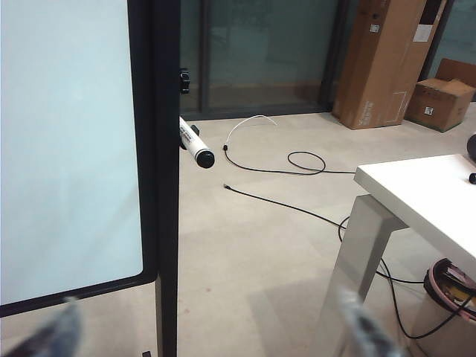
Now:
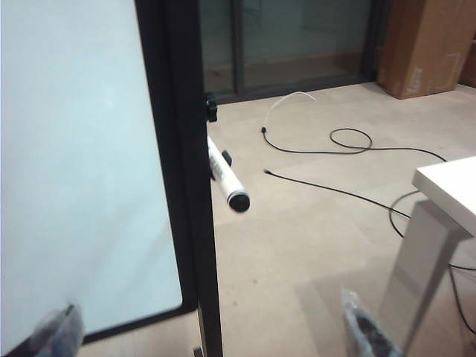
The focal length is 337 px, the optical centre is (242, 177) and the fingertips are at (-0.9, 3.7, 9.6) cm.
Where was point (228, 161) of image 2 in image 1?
[196, 132]
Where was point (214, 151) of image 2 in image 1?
[184, 124]
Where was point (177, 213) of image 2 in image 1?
[146, 171]
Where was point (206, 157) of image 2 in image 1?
[177, 122]
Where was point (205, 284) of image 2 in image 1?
[166, 252]
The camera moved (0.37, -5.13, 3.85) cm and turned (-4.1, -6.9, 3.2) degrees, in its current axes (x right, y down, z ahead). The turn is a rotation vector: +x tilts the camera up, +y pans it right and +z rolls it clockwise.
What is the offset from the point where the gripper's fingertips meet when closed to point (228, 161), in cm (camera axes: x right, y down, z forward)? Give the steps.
Same point in image 1: (196, 132)
Lens distortion: small
With the camera's turn undone = (196, 132) rotated by (4.1, 6.9, -3.2) degrees = (233, 109)
Shift in y = 109 - 161 = -52 px
Pixels from centre = 109 - 177 = -68 px
Depth = (focal length * move down - pixels from centre * move ahead) / shift = (337 * (-5.13) - (-68) * 3.85) / (-52) = (-1728.81 - (-261.8)) / (-52) = -1467.01 / (-52) = 28.2 cm
Right of the camera = (x - centre x) * depth / focal length = (228 - 242) * 28.2 / 337 = -1.2 cm
Down from the camera = (y - centre y) * depth / focal length = (161 - 177) * 28.2 / 337 = -1.3 cm
From the fingertips = (right, down, depth) - fingertips = (-1.2, -1.3, 28.2) - (-0.9, 3.7, 9.6) = (-0.3, -5.0, 18.6) cm
Between the fingers? no
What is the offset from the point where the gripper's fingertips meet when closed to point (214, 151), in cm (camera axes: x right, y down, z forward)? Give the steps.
Same point in image 1: (184, 124)
Lens distortion: small
With the camera's turn undone = (184, 124) rotated by (4.1, 6.9, -3.2) degrees = (221, 102)
Shift in y = 102 - 151 = -49 px
Pixels from centre = 102 - 177 = -75 px
Depth = (focal length * move down - pixels from centre * move ahead) / shift = (337 * (-5.13) - (-75) * 3.85) / (-49) = (-1728.81 - (-288.75)) / (-49) = -1440.06 / (-49) = 29.4 cm
Right of the camera = (x - centre x) * depth / focal length = (214 - 242) * 29.4 / 337 = -2.4 cm
Down from the camera = (y - centre y) * depth / focal length = (151 - 177) * 29.4 / 337 = -2.3 cm
From the fingertips = (right, down, depth) - fingertips = (-2.4, -2.3, 29.4) - (-0.9, 3.7, 9.6) = (-1.5, -6.0, 19.8) cm
Between the fingers? no
